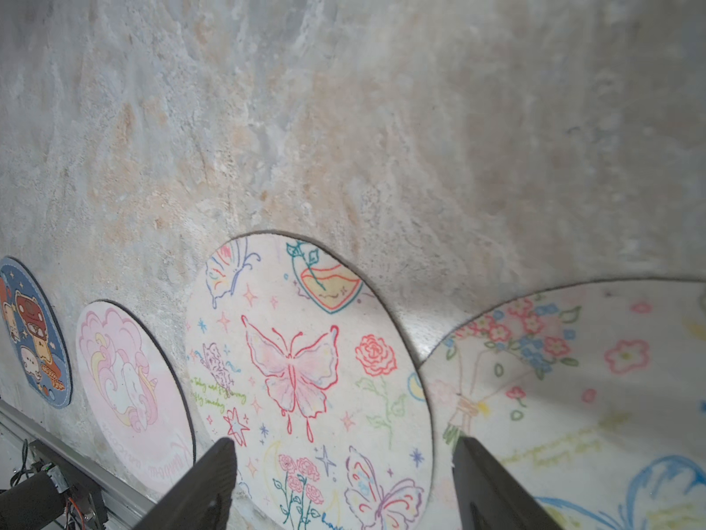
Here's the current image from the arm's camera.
Question: Would pulling the flower coaster seen at <621, 389> to the left bring it closer to the centre of the photo?
Answer: Yes.

Question: If the robot was trying to centre the flower coaster seen at <621, 389>, did its aim overshoot to the left?
Answer: Yes.

